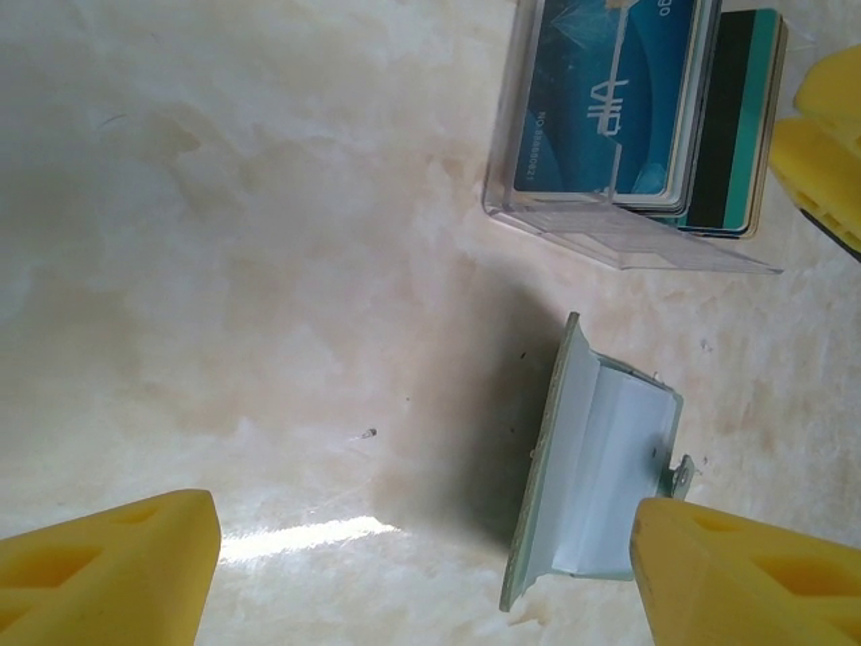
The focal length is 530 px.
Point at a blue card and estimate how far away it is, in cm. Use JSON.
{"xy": [567, 155], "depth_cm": 19.4}
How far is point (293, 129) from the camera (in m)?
0.163
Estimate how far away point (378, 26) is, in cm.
17.7
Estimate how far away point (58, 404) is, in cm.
13.3
